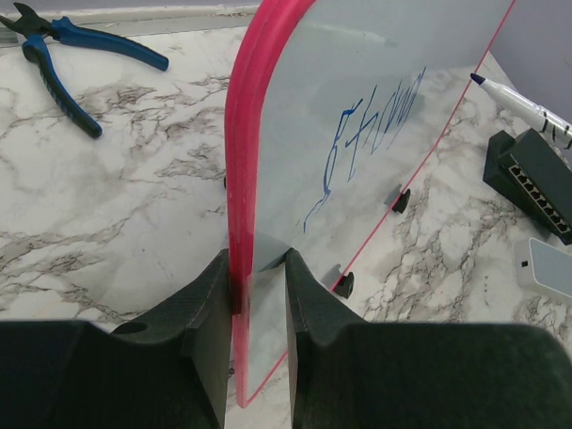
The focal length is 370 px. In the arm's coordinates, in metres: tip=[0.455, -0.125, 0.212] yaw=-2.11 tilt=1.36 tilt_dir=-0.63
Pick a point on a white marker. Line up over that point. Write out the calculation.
White marker: at (522, 106)
Where the gripper would land: (260, 259)
Error right in the image: about 0.112 m
Error up in the image: about 0.073 m
Image right, in the arm's axes = (cos(yaw), sin(yaw)) = (cos(-2.11), sin(-2.11)) = (-0.513, -0.858)
Image up, in the arm's axes = (-sin(yaw), cos(yaw)) = (0.858, -0.513)
Move = error right * image right + error up * image up = 0.112 * (-0.513, -0.858) + 0.073 * (0.858, -0.513) = (0.005, -0.134) m
Target = tip + move = (0.455, -0.125) + (0.005, -0.134) = (0.460, -0.259) m
Length of the move = sqrt(0.005^2 + (-0.134)^2) = 0.134 m
Lined up before the move (within 0.02 m)? 0.134 >= 0.02, so no
